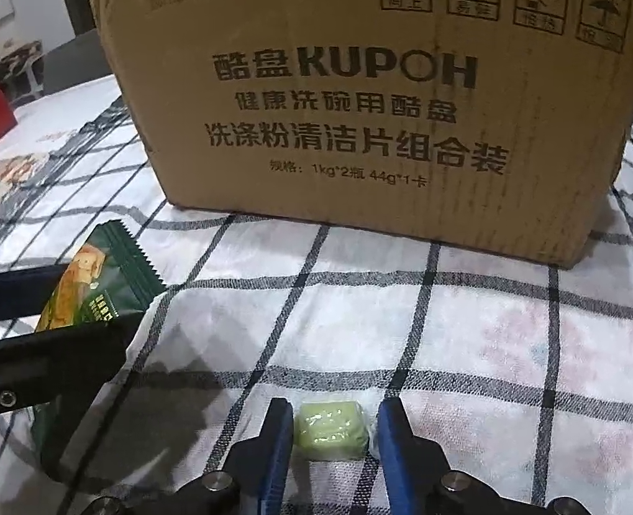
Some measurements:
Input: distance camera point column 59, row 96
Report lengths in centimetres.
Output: About 67.4 centimetres.
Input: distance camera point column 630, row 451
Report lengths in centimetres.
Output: About 9.4 centimetres.
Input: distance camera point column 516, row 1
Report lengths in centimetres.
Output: About 8.7 centimetres.
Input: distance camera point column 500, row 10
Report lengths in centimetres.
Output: About 9.2 centimetres.
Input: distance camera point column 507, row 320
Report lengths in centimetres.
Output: About 14.4 centimetres.
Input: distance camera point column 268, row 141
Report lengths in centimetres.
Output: About 16.7 centimetres.
